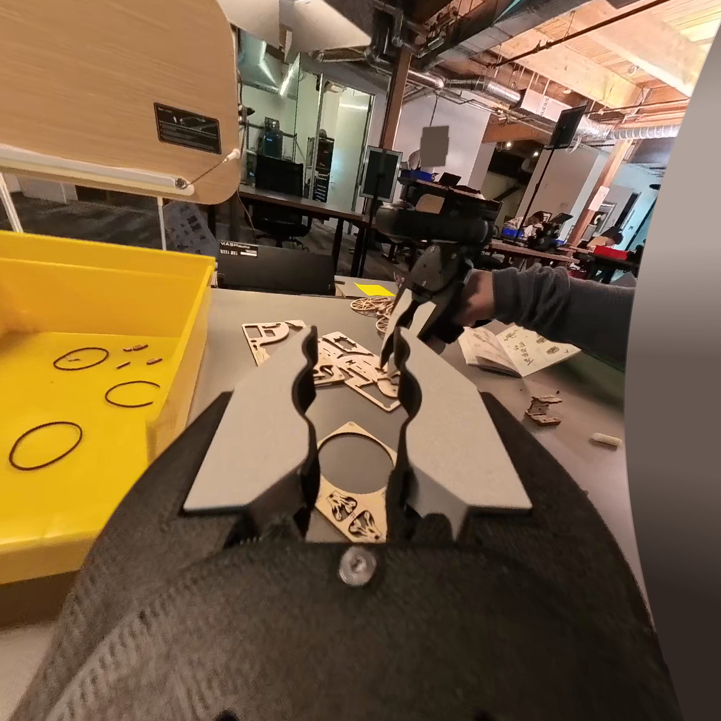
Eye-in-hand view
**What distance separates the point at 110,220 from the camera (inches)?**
roughly 138.8 in

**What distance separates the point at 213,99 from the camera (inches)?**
roughly 15.1 in

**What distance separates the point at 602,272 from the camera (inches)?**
roughly 173.1 in

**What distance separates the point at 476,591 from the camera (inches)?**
roughly 1.9 in

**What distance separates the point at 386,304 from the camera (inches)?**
roughly 23.1 in

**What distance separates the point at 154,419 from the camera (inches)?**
roughly 5.0 in

